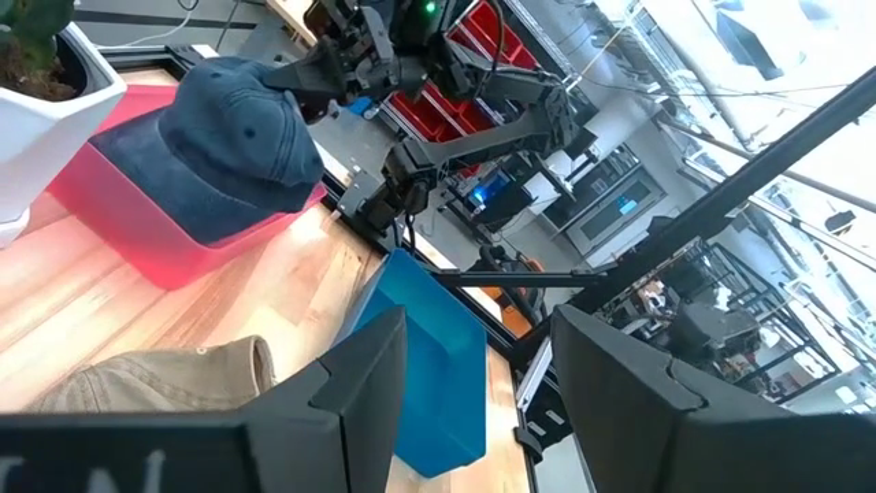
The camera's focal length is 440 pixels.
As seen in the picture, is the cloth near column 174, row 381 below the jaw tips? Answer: yes
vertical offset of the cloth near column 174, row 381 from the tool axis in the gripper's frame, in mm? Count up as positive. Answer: -142
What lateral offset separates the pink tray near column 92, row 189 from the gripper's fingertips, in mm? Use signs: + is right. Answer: -290
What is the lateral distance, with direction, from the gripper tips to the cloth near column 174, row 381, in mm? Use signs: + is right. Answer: -204
